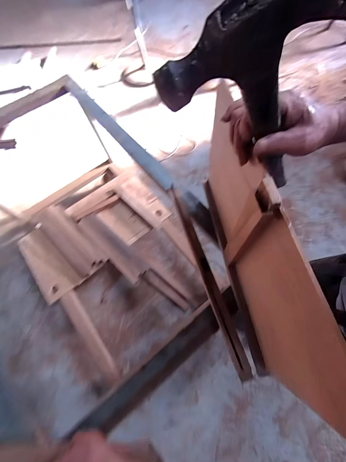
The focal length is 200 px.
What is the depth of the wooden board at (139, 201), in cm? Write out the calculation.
Edge pixels: (122, 182), (162, 224)
Real size ~ 35.4 cm
Apparent size = sqrt((162 - 122)**2 + (224 - 182)**2) = 58 px
Depth = focal length * real size / apparent size = 200 * 35.4 / 58 = 122.1 cm
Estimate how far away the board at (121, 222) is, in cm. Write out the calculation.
Edge pixels: (106, 207), (140, 238)
Real size ~ 26.4 cm
Apparent size = sqrt((140 - 106)**2 + (238 - 207)**2) = 46 px
Depth = focal length * real size / apparent size = 200 * 26.4 / 46 = 114.8 cm
